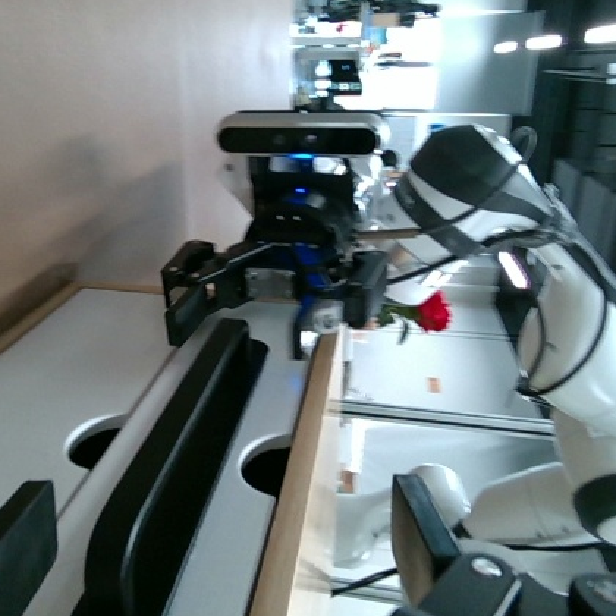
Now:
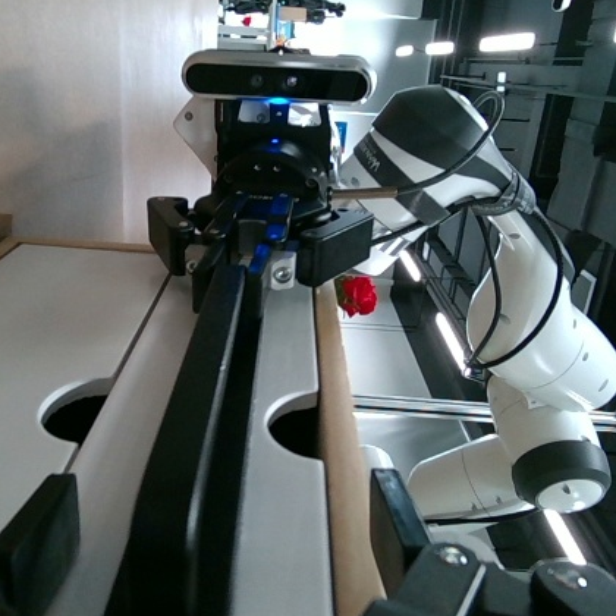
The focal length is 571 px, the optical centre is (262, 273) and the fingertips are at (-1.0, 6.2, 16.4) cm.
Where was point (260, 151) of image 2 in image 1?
[284, 202]
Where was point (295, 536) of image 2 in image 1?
[234, 558]
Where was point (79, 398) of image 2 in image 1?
[103, 430]
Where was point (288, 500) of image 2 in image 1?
[237, 528]
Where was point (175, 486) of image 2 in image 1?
[126, 511]
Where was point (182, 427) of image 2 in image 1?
[147, 463]
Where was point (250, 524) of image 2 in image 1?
[201, 546]
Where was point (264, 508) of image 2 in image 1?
[216, 533]
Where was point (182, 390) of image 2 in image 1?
[157, 431]
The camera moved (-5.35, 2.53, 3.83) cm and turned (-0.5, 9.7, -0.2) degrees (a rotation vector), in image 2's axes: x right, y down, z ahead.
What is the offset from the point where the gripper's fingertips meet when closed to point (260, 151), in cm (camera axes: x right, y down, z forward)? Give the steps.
Same point in image 1: (284, 202)
Lens distortion: small
Corrected for the turn = (284, 202) rotated by (0.5, -9.7, 0.2) degrees = (187, 196)
Disparity in x = 187 - 260 = -73 px
Pixels from centre = 187 - 262 = -75 px
Depth = (focal length * move right - pixels from centre * move ahead) / disparity = (571 * (-5.35) - (-75) * 3.83) / (-73) = (-3054.85 - (-287.25)) / (-73) = -2767.6 / (-73) = 37.9 cm
Right of the camera = (x - centre x) * depth / focal length = (260 - 262) * 37.9 / 571 = -0.1 cm
Down from the camera = (y - centre y) * depth / focal length = (151 - 273) * 37.9 / 571 = -8.1 cm
From the fingertips = (right, down, depth) - fingertips = (-0.1, -8.1, 37.9) - (-1.0, 6.2, 16.4) = (0.9, -14.3, 21.5) cm
Would closing now pinch that exact spot? no
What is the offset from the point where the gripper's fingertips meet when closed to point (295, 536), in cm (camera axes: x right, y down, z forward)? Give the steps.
Same point in image 1: (234, 558)
Lens distortion: small
Corrected for the turn = (234, 558) rotated by (0.5, -9.7, 0.2) degrees = (135, 558)
Disparity in x = 135 - 295 = -160 px
Pixels from centre = 135 - 262 = -127 px
Depth = (focal length * move right - pixels from centre * move ahead) / disparity = (571 * (-5.35) - (-127) * 3.83) / (-160) = (-3054.85 - (-486.41)) / (-160) = -2568.44 / (-160) = 16.1 cm
Right of the camera = (x - centre x) * depth / focal length = (295 - 262) * 16.1 / 571 = 0.9 cm
Down from the camera = (y - centre y) * depth / focal length = (536 - 273) * 16.1 / 571 = 7.4 cm
From the fingertips = (right, down, depth) - fingertips = (0.9, 7.4, 16.1) - (-1.0, 6.2, 16.4) = (1.9, 1.2, -0.3) cm
Would closing now pinch that exact spot? maybe
